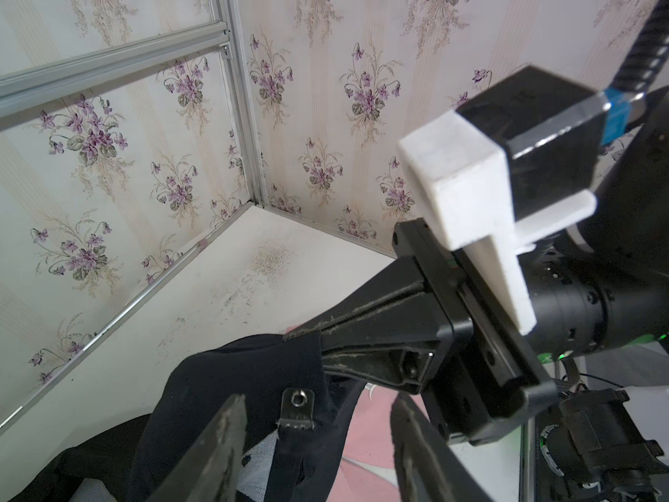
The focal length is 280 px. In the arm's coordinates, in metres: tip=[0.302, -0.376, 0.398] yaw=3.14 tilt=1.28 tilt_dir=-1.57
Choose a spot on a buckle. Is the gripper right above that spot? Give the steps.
Buckle: at (297, 408)
Spot straight below the gripper: below the image
Error right in the image ≈ -0.010 m
Error up in the image ≈ 0.011 m
Image right, in the arm's axes = (cos(yaw), sin(yaw)) = (cos(3.14), sin(3.14)) = (-1.000, 0.002)
Image up, in the arm's axes = (-sin(yaw), cos(yaw)) = (-0.002, -1.000)
Move = error right × image right + error up × image up = -0.010 × (-1.000, 0.002) + 0.011 × (-0.002, -1.000) = (0.010, -0.011) m
Goal = tip + move = (0.302, -0.376) + (0.010, -0.011) = (0.312, -0.387) m
Distance to move = √(0.010² + (-0.011)²) = 0.015 m
Lined up (within 0.02 m)? 0.015 < 0.02, so yes
